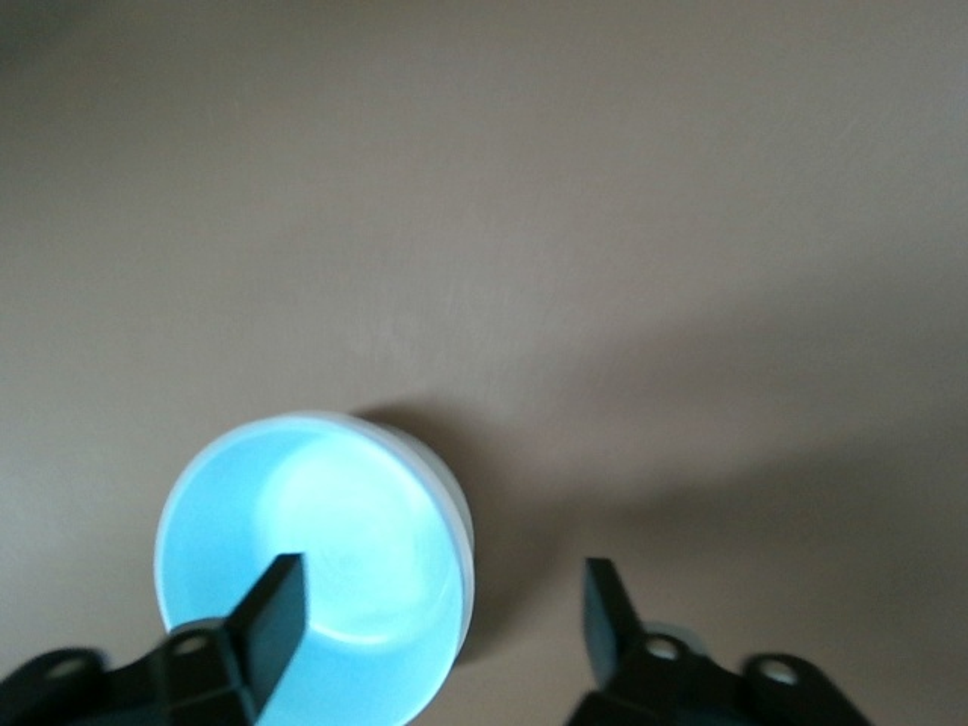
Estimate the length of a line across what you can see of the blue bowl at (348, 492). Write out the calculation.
Physical size ≈ 12.1 cm
Edge pixels: (155, 570), (472, 570)
Size in pixels = 472 - 155 = 317 px
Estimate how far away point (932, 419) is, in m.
0.219
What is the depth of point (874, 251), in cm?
22.1
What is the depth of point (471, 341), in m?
0.257
